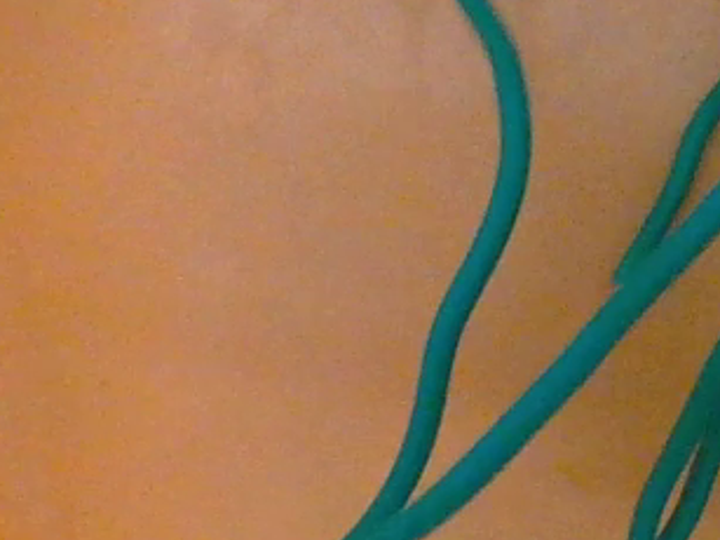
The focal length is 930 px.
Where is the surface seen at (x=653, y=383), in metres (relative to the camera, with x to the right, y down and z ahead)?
(0.036, 0.014, 0.112)

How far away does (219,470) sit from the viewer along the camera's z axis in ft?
0.430

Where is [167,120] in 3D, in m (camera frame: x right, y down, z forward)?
(-0.026, -0.020, 0.129)

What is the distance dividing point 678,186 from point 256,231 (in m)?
0.054

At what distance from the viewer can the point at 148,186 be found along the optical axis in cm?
13.0

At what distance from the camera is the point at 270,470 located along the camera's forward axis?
0.129 meters

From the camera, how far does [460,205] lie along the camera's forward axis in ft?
0.386

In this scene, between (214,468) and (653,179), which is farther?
(214,468)

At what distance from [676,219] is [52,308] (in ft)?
0.288

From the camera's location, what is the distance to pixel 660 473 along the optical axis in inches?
4.41

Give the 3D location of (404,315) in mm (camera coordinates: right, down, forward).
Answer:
(6, 6, 121)

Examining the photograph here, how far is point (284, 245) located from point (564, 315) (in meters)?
0.038

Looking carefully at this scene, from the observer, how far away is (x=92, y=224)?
0.133 m

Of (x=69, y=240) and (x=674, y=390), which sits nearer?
(x=674, y=390)

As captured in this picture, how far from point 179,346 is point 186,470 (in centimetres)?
1.8

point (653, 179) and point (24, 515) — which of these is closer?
point (653, 179)

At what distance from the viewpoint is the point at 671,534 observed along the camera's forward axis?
112 millimetres

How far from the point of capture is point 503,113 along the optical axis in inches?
4.53

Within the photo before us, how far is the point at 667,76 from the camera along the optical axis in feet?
0.356

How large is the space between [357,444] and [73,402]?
0.045 metres
